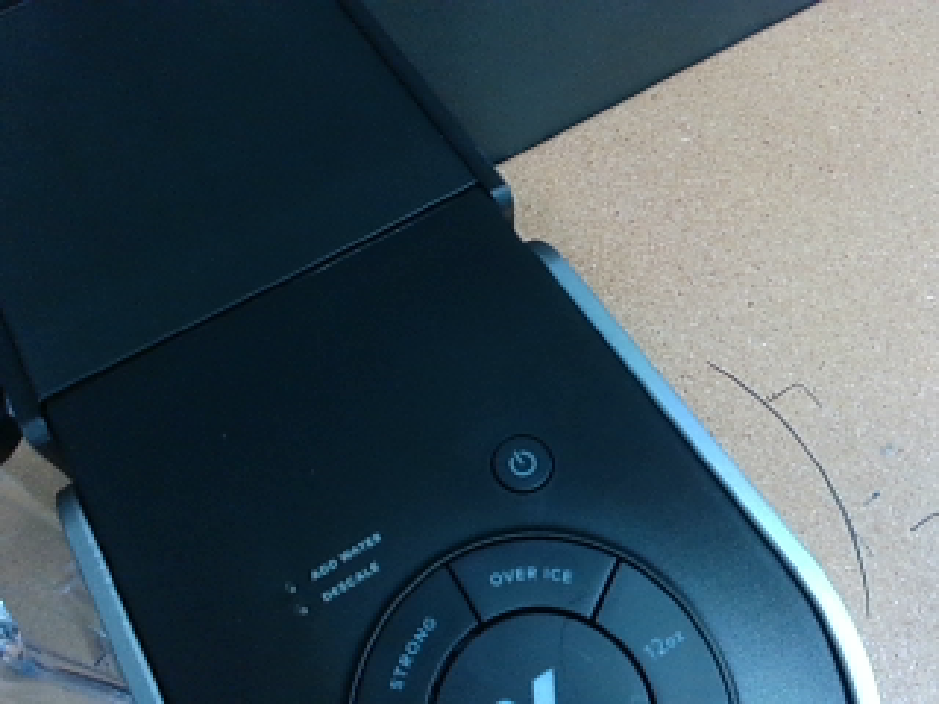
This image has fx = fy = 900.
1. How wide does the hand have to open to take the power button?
11 millimeters.
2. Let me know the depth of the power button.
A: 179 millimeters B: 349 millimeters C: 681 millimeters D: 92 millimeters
A: 179 millimeters
